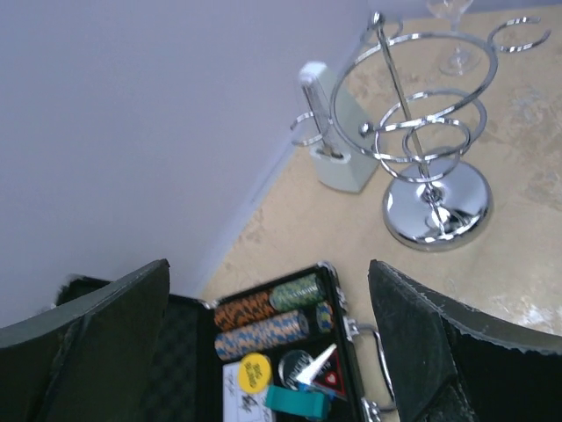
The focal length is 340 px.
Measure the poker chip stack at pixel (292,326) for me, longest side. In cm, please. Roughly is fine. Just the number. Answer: 14
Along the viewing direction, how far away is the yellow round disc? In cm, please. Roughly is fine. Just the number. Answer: 46
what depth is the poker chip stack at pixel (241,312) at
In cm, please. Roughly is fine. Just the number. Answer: 50
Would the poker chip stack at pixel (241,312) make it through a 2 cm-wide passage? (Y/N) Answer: N
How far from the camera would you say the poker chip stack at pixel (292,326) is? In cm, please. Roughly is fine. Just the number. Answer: 45
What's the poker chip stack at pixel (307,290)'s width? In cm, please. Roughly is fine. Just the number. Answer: 3
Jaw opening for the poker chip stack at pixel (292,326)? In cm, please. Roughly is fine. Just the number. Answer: 4
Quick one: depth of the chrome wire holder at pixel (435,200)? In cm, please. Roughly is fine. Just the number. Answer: 47
